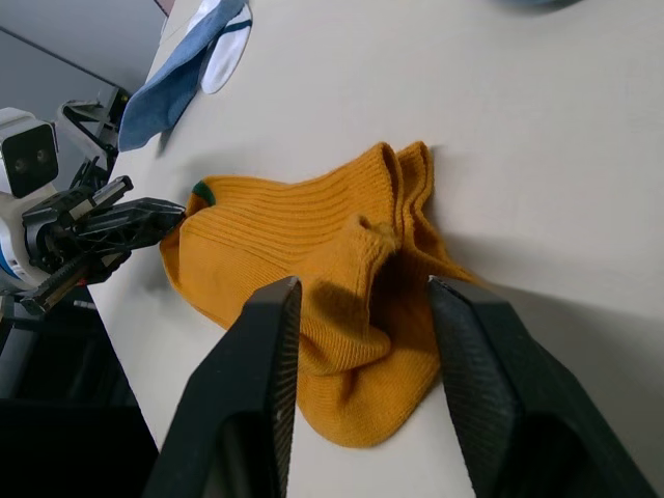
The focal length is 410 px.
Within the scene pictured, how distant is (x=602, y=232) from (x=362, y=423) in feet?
0.272

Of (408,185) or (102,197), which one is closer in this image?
(408,185)

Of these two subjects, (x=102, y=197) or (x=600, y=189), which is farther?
(x=102, y=197)

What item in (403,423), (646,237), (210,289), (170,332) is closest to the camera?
(646,237)

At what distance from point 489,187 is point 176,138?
0.353 meters

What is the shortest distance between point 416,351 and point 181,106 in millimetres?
381

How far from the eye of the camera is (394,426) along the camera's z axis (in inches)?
4.56

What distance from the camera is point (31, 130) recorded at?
9.73 inches

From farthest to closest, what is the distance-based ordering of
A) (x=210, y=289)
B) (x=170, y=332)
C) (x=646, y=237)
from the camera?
(x=170, y=332) → (x=210, y=289) → (x=646, y=237)

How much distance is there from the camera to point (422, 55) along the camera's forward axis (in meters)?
0.161

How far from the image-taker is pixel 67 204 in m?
0.262

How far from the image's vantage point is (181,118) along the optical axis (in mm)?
413

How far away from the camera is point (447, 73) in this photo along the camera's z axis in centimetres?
14.7

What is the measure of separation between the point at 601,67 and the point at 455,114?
0.140ft

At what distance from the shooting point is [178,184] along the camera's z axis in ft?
1.128

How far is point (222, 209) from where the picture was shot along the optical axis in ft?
0.705

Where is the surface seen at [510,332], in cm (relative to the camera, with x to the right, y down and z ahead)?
(3.0, 1.4, 6.8)

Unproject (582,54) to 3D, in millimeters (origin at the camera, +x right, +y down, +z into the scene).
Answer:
(70, -54, 111)

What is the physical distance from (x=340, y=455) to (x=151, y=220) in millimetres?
185

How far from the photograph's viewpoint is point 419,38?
0.166m

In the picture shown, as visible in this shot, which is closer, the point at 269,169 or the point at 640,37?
the point at 640,37

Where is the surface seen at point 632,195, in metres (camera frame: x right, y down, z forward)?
(0.070, -0.012, 0.093)

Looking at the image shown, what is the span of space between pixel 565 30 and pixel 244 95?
22.7 centimetres
